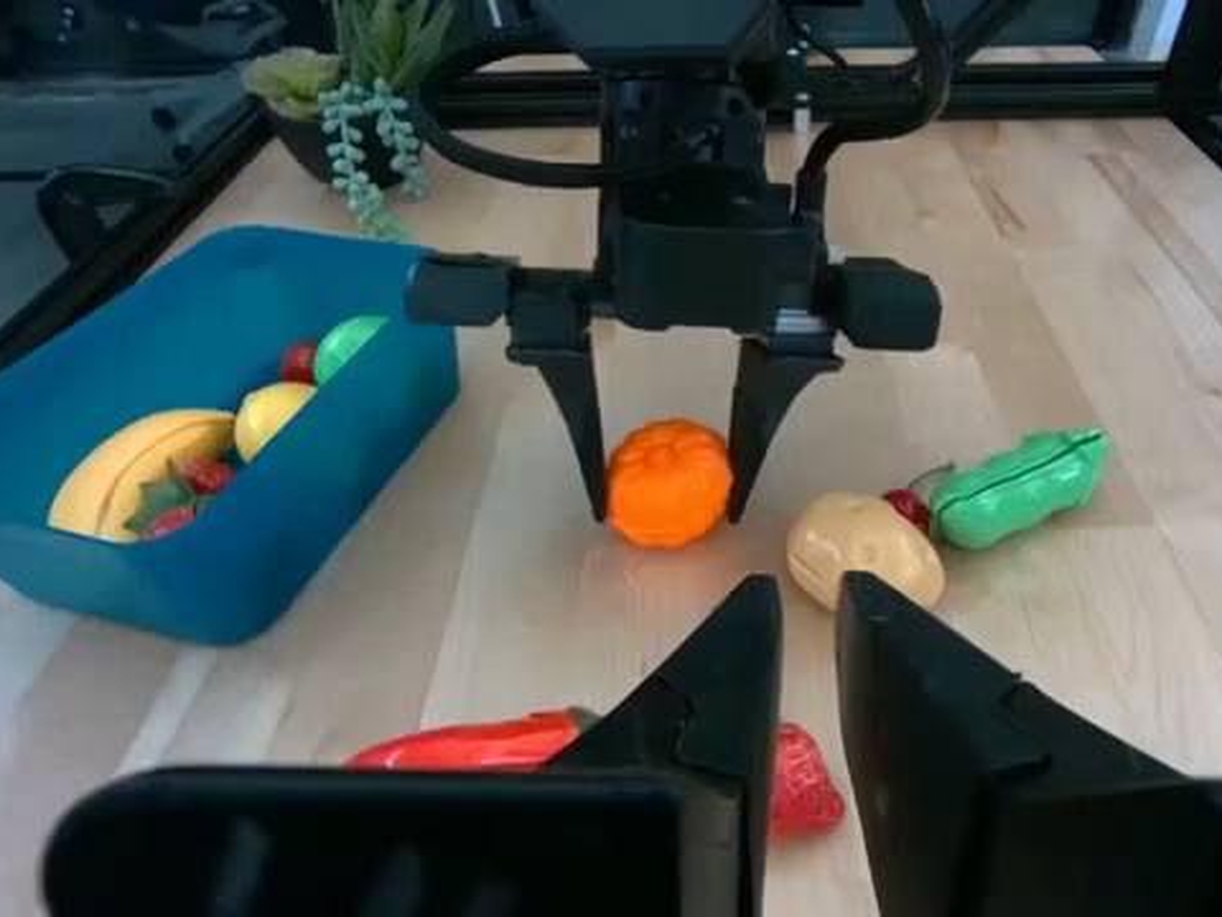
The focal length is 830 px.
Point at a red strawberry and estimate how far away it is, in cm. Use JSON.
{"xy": [808, 803], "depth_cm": 23.5}
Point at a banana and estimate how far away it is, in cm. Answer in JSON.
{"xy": [179, 436], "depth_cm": 33.7}
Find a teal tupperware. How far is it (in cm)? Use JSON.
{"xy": [179, 347], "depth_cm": 37.4}
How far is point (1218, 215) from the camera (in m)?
0.53
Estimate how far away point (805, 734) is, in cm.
24.4
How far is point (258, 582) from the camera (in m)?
0.29
